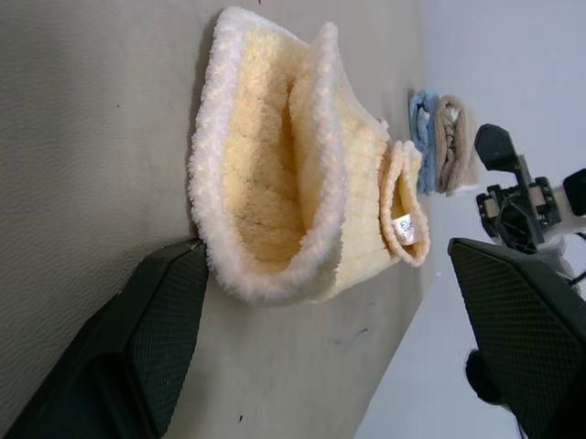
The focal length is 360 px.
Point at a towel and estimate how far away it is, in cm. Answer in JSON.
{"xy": [456, 157], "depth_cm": 50.5}
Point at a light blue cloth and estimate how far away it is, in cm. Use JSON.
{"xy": [424, 102], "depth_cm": 52.0}
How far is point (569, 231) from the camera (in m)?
0.29
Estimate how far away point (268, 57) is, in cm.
11.9
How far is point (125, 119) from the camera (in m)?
0.09
